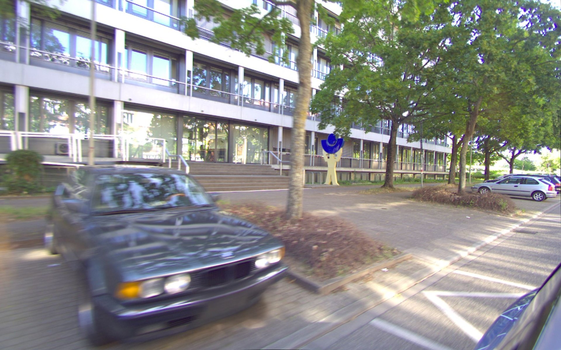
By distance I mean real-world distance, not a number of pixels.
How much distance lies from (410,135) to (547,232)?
581 inches

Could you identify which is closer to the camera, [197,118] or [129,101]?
[129,101]

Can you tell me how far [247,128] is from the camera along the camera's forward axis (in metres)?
22.3

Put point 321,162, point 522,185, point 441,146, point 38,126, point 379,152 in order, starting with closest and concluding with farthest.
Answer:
1. point 38,126
2. point 522,185
3. point 321,162
4. point 379,152
5. point 441,146

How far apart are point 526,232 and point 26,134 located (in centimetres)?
1806

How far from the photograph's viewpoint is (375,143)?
33.4m

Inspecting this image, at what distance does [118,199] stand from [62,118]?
1292cm

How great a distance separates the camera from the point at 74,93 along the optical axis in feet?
45.1

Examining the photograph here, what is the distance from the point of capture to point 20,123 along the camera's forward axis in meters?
13.4

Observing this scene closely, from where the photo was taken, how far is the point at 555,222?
9.31 metres

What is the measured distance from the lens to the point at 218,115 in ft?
65.3

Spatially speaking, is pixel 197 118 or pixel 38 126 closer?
pixel 38 126

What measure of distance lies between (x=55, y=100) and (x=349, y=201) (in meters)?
14.8

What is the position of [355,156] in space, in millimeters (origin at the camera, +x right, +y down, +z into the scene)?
(7802, -1435, 28797)

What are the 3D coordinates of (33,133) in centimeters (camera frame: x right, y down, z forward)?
(-946, -144, 1126)

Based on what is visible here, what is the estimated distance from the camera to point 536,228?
8.12 m

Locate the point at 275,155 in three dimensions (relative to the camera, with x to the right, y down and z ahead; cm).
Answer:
(-9, -127, 2356)

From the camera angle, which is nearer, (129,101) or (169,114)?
(129,101)

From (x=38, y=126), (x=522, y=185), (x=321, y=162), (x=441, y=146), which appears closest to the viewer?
(x=38, y=126)

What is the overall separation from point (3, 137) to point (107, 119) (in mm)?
4315

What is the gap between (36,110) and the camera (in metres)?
13.8

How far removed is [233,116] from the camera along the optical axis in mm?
19385

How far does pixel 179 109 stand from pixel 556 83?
17.5 metres
